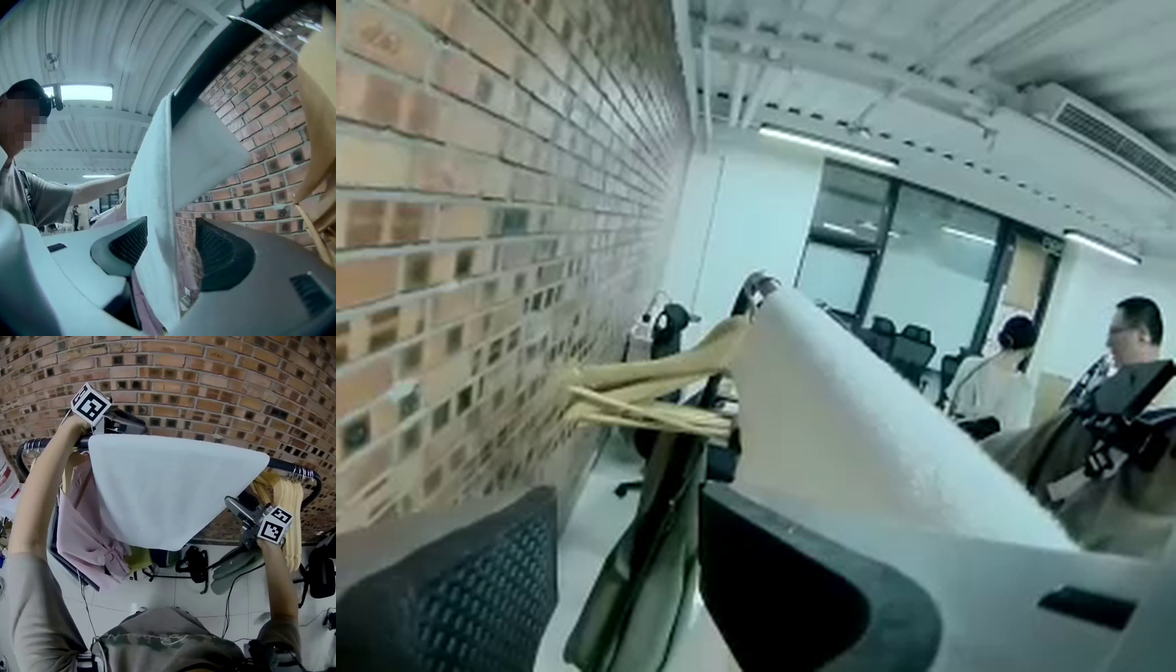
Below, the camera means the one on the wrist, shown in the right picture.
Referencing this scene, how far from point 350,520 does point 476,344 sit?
0.329 metres

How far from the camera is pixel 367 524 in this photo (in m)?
0.335

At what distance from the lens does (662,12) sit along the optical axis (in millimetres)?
1184

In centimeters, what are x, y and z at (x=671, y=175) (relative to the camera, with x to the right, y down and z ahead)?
(-55.6, -113.0, 264.0)

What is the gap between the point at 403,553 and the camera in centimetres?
5.6

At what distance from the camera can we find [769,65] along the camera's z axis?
2.090m

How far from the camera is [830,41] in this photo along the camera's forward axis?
2189mm

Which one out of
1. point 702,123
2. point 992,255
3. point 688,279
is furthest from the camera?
point 992,255

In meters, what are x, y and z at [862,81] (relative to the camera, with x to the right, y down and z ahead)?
(0.747, -1.548, 2.321)

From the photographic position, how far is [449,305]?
442 millimetres

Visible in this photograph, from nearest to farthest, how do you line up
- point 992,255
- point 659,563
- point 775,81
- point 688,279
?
point 659,563
point 775,81
point 688,279
point 992,255

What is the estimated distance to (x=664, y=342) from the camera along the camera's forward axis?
6.690ft

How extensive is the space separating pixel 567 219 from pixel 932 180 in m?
4.499

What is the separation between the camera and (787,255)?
166.33 inches

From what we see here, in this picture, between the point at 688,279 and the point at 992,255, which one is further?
the point at 992,255

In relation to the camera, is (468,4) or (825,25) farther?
(825,25)

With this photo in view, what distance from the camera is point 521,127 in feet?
1.648

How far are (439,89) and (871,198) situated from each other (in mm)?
4617

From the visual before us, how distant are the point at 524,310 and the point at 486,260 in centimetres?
22.4

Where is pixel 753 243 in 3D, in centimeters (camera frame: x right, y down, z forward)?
(-0.7, -93.3, 411.9)

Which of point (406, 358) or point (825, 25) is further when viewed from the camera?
point (825, 25)

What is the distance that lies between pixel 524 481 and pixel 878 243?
14.361 ft

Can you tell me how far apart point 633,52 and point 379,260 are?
1.044 meters
